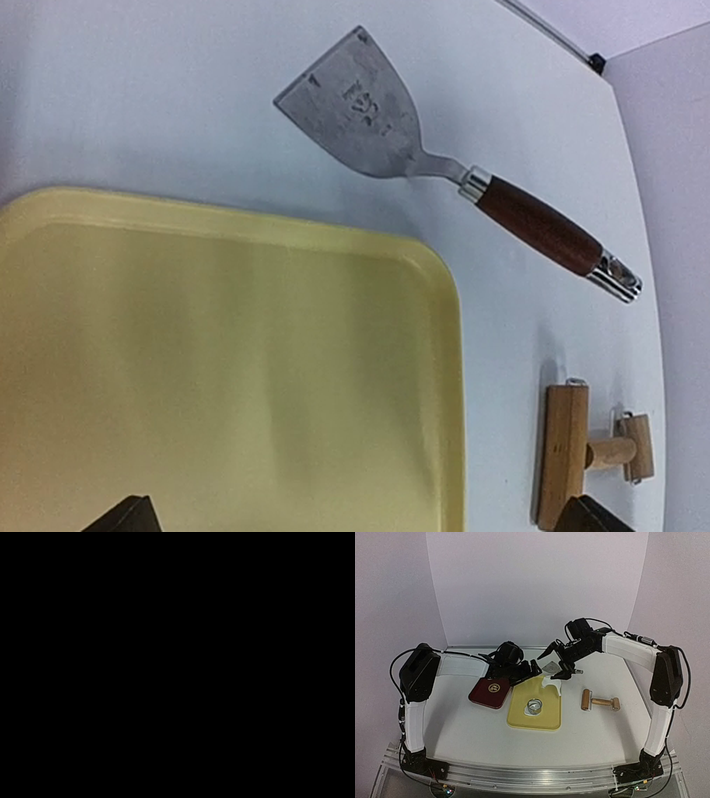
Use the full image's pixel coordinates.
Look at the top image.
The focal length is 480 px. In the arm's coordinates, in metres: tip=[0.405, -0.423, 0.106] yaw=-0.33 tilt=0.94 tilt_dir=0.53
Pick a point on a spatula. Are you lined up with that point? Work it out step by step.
Spatula: pixel (355, 112)
Where the gripper would land if it went straight down: (194, 461)
Offset right in the image: about 0.072 m
Offset up in the image: about 0.170 m
Image right, in the arm's axes = (cos(yaw), sin(yaw)) = (cos(-0.33), sin(-0.33)) = (0.946, -0.324)
Image up, in the arm's axes = (-sin(yaw), cos(yaw)) = (0.324, 0.946)
Move = offset right * image right + offset up * image up = 0.072 * (0.946, -0.324) + 0.170 * (0.324, 0.946) = (0.123, 0.137) m
Goal = tip + move = (0.405, -0.423) + (0.123, 0.137) = (0.528, -0.286) m
Length of the move = sqrt(0.123^2 + 0.137^2) = 0.184 m
Lined up (within 0.02 m)? 0.184 >= 0.02, so no
